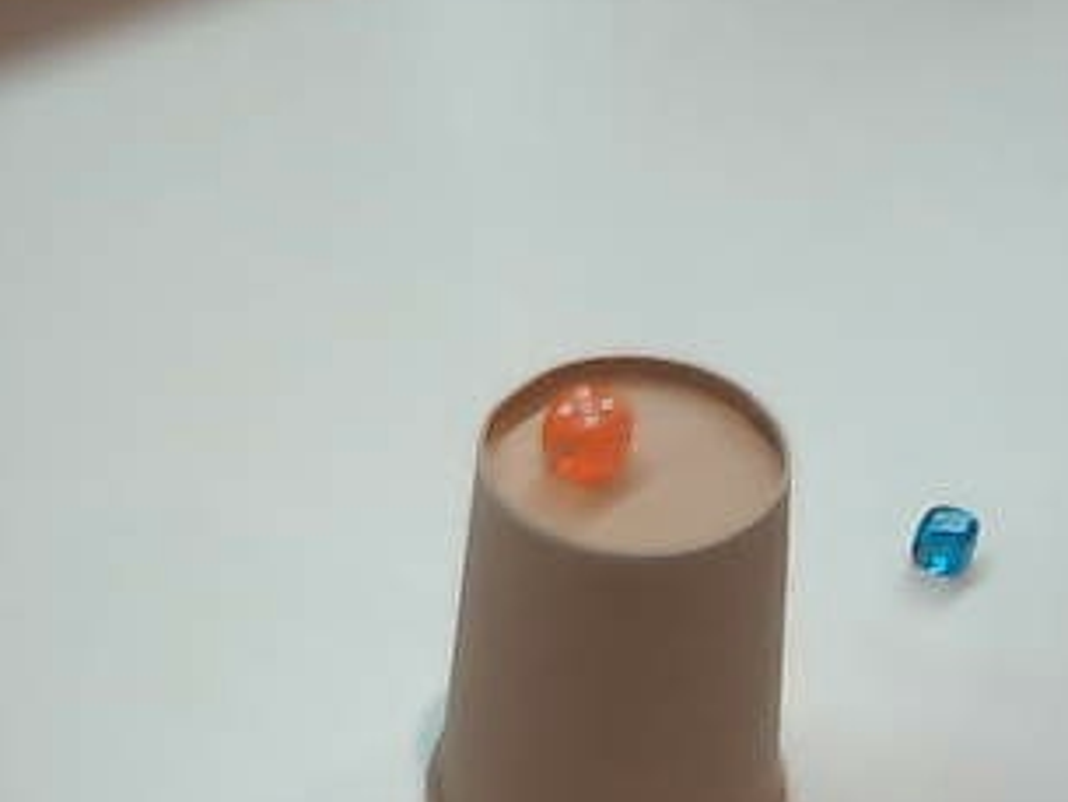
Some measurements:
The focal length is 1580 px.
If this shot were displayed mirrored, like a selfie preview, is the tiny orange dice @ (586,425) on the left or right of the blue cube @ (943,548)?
Right.

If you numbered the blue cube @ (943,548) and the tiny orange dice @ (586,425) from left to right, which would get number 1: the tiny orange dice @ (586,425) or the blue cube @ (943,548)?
The tiny orange dice.

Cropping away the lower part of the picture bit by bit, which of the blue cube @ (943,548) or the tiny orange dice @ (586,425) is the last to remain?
The tiny orange dice.

